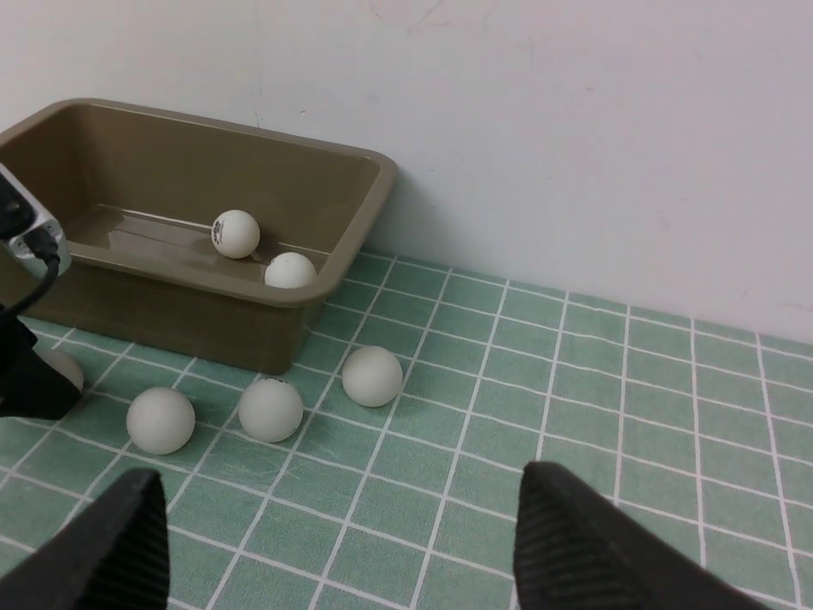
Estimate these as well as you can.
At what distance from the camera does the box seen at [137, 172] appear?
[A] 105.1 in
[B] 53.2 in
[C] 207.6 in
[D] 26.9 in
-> D
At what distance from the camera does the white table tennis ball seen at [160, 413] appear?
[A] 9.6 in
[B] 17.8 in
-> B
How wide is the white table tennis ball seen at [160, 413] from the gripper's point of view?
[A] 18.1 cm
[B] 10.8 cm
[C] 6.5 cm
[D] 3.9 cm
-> D
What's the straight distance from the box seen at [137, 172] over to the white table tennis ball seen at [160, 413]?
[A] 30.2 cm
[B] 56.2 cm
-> A
